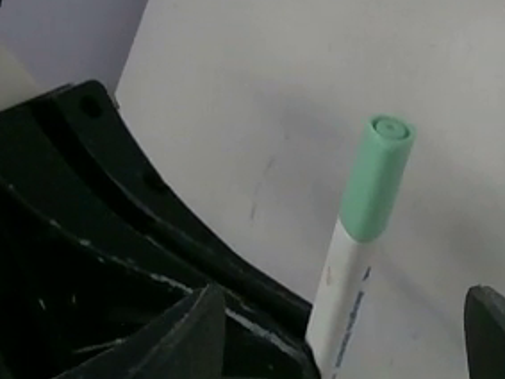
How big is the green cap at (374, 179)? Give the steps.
Physical size: about 3.1 cm
Edge pixels: (355, 241), (394, 118)
Apparent size = sqrt((394 - 355)^2 + (241 - 118)^2) = 129 px
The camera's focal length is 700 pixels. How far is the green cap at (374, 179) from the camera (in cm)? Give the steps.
Distance from the camera = focal length * physical size / apparent size = 700 * 3.1 / 129 = 16.8 cm
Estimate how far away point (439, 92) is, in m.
0.348
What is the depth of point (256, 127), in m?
0.464
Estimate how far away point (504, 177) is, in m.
0.313
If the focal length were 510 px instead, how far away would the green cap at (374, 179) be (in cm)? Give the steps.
Distance from the camera = focal length * physical size / apparent size = 510 * 3.1 / 129 = 12.3 cm
